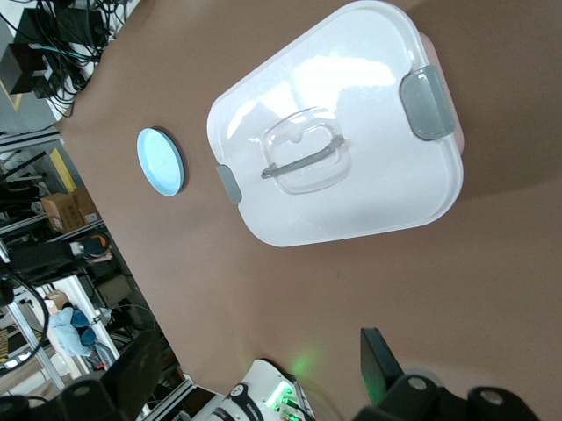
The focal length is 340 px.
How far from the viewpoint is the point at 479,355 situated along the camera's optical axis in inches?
21.58

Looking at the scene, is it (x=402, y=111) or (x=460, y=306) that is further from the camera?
(x=460, y=306)

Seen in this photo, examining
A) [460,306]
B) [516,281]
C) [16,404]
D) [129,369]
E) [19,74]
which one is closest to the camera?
[16,404]

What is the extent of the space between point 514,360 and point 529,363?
2.0 centimetres

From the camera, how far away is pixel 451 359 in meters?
0.583

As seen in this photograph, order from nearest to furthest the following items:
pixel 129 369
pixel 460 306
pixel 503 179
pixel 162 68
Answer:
pixel 129 369
pixel 503 179
pixel 460 306
pixel 162 68

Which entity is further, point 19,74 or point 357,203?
point 19,74

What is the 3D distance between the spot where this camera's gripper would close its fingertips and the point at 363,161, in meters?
0.258

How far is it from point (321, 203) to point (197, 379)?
1.267 metres

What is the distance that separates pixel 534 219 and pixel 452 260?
124mm

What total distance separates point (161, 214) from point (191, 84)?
45.2 cm

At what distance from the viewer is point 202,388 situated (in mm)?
1457

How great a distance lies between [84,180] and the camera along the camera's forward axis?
130.3cm

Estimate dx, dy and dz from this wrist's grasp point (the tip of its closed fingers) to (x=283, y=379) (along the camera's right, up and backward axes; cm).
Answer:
(1.1, -39.6, -75.5)

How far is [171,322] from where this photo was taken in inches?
52.17

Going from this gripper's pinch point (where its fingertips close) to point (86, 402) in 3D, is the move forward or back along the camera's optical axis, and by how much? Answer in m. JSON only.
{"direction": "back", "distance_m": 0.066}

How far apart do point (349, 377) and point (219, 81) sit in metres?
0.705

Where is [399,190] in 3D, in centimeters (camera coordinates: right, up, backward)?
(12.4, 2.3, -36.1)

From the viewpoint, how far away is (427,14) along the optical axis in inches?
16.21

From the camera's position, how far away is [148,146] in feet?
2.942

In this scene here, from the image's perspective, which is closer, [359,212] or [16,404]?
[16,404]

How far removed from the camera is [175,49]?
0.708 meters

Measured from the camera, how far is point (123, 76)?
86.4cm

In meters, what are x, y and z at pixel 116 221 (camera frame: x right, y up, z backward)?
(-0.627, -0.036, -1.273)

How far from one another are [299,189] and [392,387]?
1.143 feet

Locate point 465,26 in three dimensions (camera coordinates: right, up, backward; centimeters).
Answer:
(21.4, 21.7, -39.3)

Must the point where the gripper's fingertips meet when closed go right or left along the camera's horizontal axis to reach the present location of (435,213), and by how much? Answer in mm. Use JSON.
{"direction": "right", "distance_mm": 167}
